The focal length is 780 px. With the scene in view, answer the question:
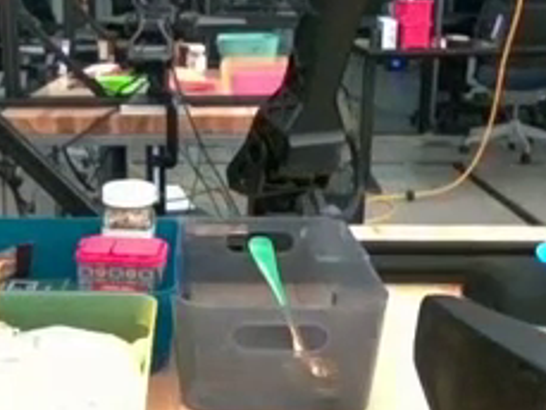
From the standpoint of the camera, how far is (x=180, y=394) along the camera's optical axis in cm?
52.2

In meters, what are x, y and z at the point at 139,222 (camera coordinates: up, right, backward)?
(-0.015, -0.114, -0.653)

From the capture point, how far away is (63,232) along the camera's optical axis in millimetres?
689

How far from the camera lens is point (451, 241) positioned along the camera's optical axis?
834 millimetres

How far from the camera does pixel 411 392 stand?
56.0 cm

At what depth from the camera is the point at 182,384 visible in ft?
1.682

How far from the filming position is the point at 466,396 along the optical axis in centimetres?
10.9

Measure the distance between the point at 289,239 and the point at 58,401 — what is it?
0.311 m

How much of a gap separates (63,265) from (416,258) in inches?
13.46

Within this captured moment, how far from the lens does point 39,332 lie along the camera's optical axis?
48.3cm

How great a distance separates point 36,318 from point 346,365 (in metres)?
0.218

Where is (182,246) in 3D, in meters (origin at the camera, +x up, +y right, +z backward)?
(-0.035, -0.078, -0.653)

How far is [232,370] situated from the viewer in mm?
502

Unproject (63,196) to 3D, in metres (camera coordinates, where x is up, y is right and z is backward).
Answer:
(0.008, -0.207, -0.743)

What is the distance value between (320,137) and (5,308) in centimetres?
31.3

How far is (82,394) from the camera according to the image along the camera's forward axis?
42.1 centimetres
